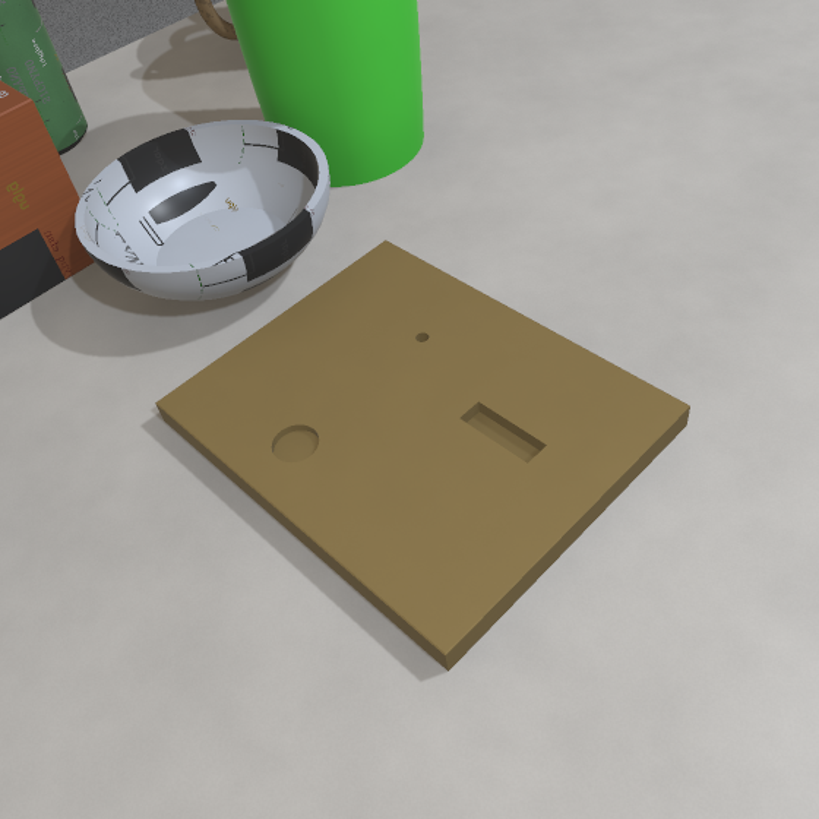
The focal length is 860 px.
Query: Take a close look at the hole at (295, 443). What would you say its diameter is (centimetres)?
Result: 1.9
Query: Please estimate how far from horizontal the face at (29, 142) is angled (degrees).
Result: 90
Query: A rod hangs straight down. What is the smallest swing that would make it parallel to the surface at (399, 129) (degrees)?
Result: 4
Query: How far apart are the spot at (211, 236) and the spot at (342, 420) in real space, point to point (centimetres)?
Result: 15.9
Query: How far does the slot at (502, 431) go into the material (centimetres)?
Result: 0.6
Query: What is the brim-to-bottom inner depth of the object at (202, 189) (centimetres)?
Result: 3.6
